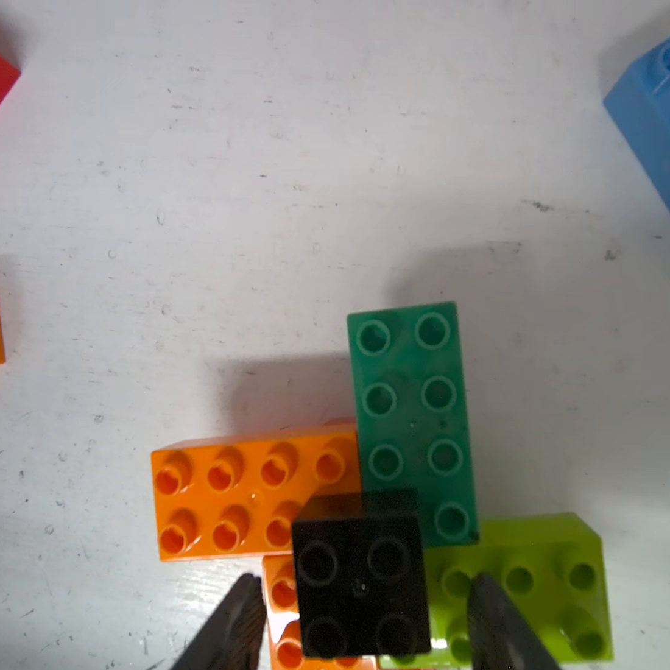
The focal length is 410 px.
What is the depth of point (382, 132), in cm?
15.5
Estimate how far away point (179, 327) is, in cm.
16.3
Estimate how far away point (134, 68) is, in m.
0.166
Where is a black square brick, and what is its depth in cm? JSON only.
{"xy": [360, 573], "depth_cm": 9.6}
